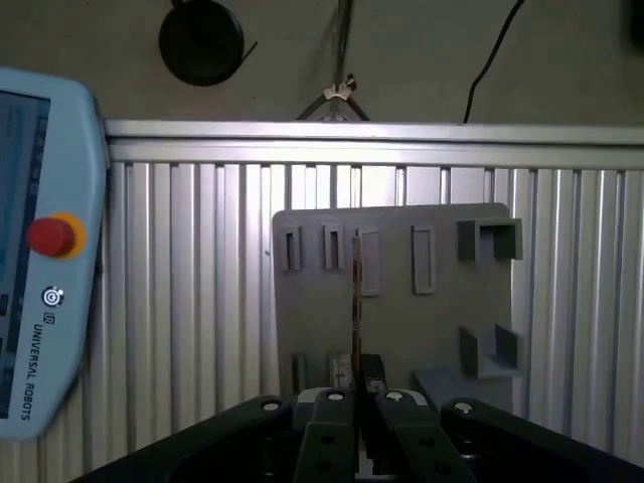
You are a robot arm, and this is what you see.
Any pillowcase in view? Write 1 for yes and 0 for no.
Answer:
0
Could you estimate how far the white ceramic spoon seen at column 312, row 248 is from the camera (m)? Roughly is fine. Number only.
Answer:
Not in this picture.
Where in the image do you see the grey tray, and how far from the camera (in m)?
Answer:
column 403, row 333, 0.35 m
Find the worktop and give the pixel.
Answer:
column 202, row 303
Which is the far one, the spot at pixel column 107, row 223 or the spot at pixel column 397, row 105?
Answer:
spot at pixel column 397, row 105
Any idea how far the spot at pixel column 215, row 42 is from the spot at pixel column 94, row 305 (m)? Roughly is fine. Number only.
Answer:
0.98
